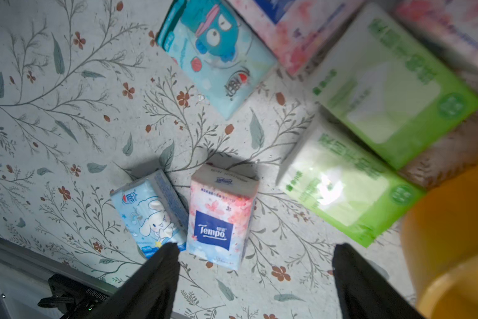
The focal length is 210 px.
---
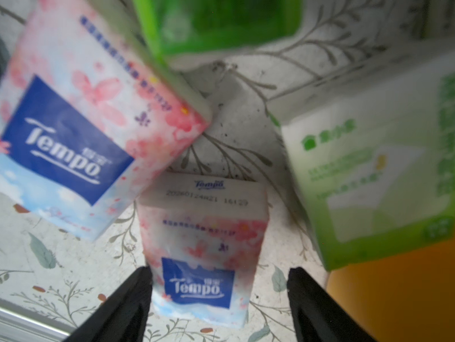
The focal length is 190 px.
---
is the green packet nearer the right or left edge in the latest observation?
Right
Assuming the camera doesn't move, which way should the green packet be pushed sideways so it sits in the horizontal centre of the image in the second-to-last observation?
Left
